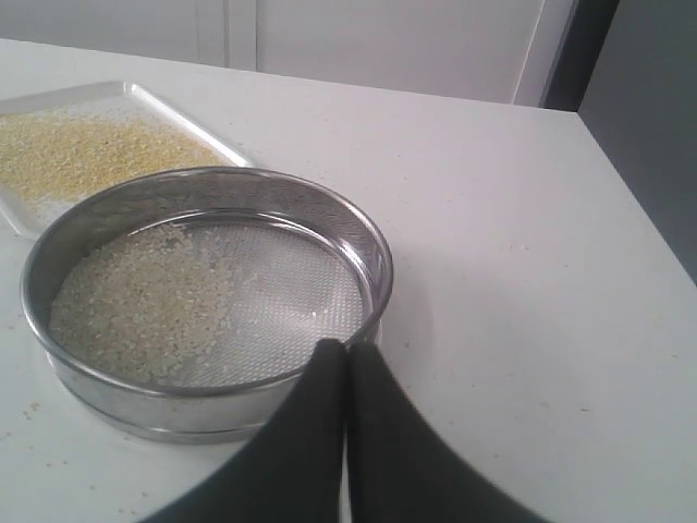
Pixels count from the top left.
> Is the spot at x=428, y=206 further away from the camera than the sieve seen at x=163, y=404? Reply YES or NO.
YES
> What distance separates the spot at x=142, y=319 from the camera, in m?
0.339 metres
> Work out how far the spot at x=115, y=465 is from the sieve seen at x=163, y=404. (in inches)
1.6 inches
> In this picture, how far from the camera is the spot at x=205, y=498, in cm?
6.2 centimetres
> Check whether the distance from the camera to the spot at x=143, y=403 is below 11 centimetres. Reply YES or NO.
NO
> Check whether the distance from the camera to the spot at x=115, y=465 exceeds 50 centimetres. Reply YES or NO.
NO
